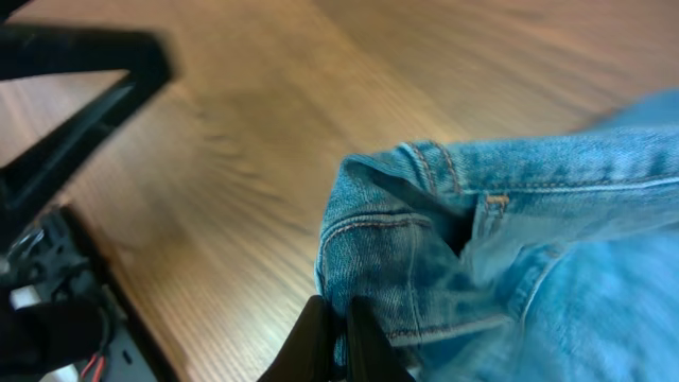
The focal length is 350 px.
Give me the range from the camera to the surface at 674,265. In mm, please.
approx. 202 mm

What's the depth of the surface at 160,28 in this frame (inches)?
approx. 16.3 in

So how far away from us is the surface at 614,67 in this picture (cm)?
approx. 27.7 cm

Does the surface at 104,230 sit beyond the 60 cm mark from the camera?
no

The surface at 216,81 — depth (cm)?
approx. 38.1 cm

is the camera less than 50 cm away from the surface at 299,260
yes

